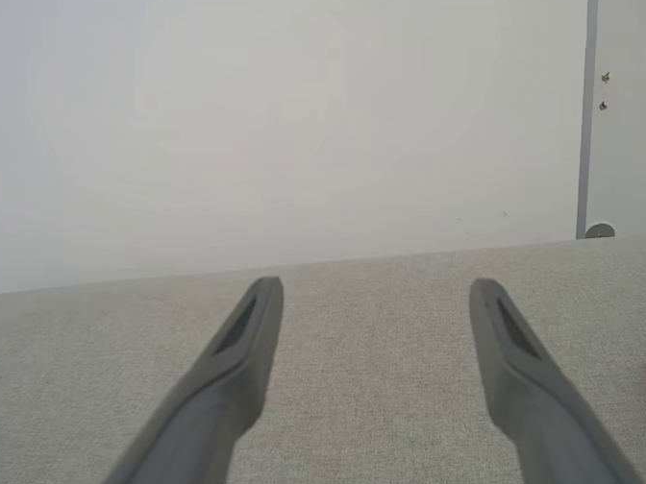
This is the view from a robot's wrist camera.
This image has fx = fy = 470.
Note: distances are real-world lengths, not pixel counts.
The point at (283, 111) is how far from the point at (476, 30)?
262 millimeters
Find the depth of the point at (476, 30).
550 millimeters
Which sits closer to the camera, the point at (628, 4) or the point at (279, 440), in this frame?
The point at (279, 440)
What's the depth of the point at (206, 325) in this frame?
421 millimeters
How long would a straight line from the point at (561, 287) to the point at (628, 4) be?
381 millimeters
